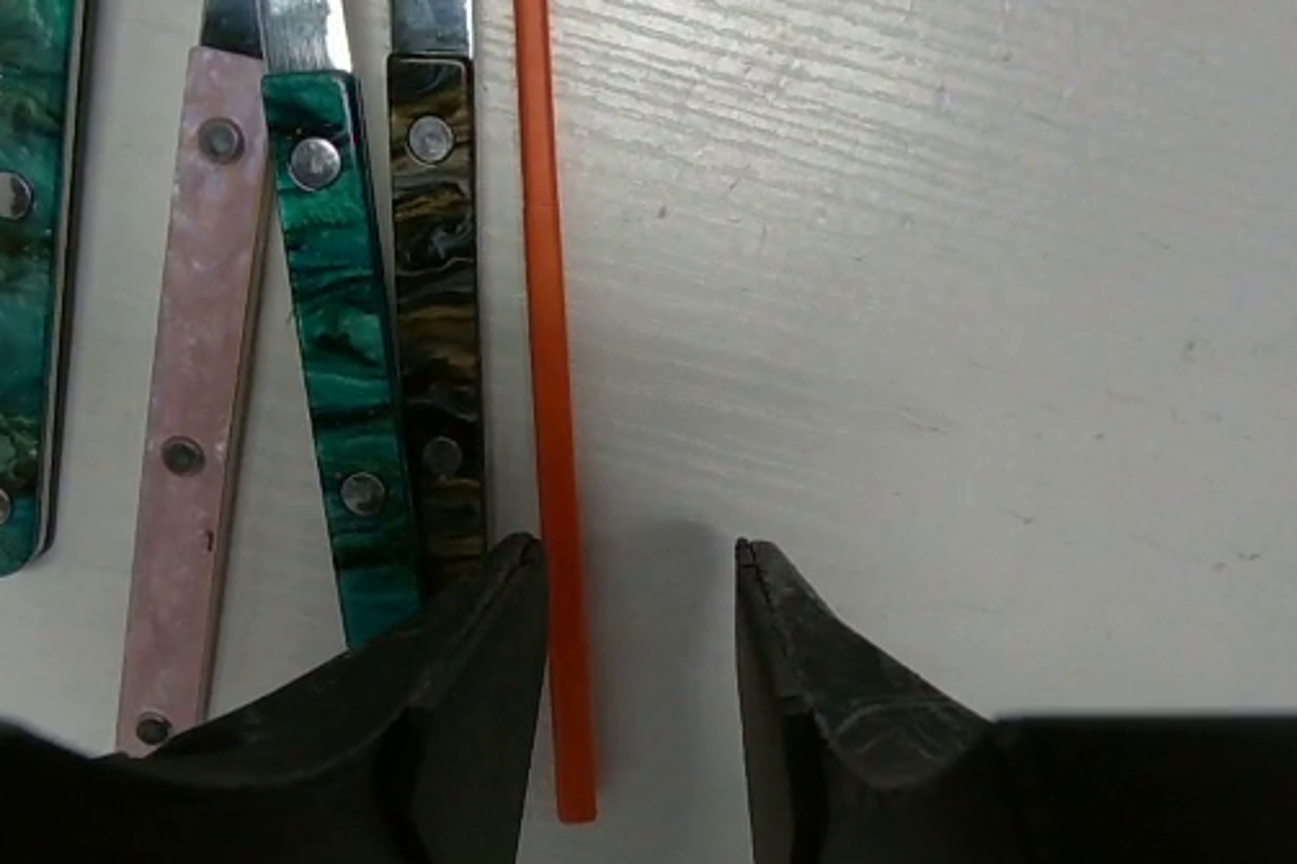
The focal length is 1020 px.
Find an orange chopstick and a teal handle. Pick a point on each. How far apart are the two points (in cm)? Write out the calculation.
Orange chopstick: at (542, 220), depth ≈ 15.3 cm
Teal handle: at (313, 109), depth ≈ 13.4 cm
Offset in the image plane ≈ 3.0 cm
Depth offset = 15.3 - 13.4 = 1.9 cm
Distance = sqrt(offset in the image plane^2 + depth offset^2) = sqrt(3.0^2 + 1.9^2) = 3.6 cm
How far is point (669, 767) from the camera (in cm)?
17.8
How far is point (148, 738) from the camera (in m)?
0.160
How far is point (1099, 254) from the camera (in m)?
0.164
